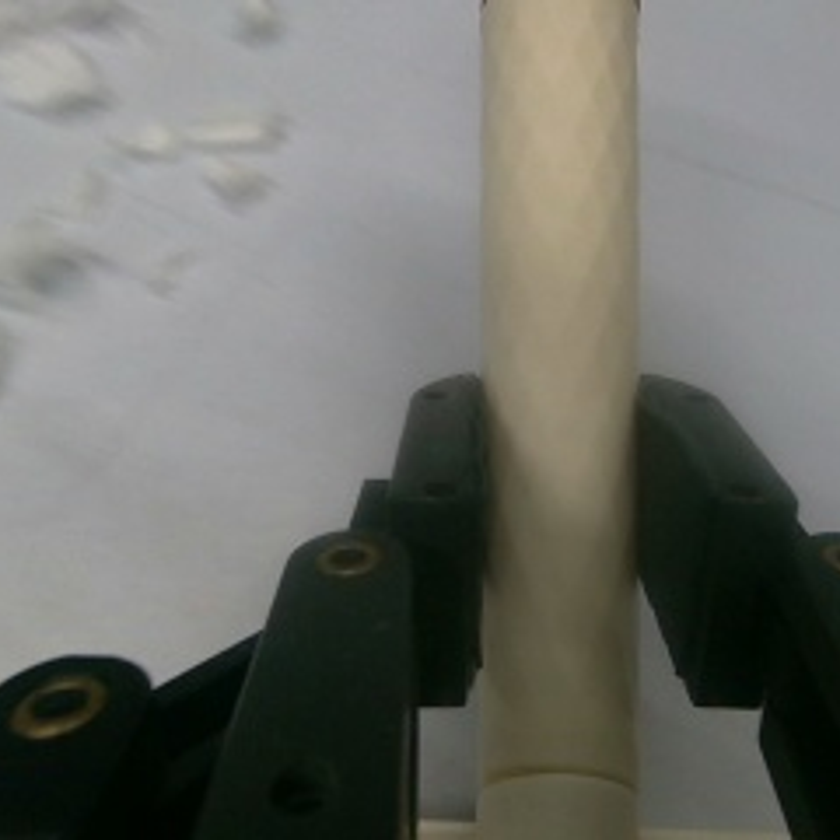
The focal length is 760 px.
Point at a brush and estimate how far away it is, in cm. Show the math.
Pixel: (561, 260)
Edge pixels: (493, 419), (633, 420)
Span in the image = √((633 − 493)² + (420 − 419)²) = 140 px
Actual span ≈ 1.8 cm
Depth = focal length × actual span ÷ span in the image = 760 × 1.8 ÷ 140 = 9.8 cm
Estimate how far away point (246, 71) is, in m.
0.194
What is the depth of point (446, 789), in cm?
11.7
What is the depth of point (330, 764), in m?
0.052
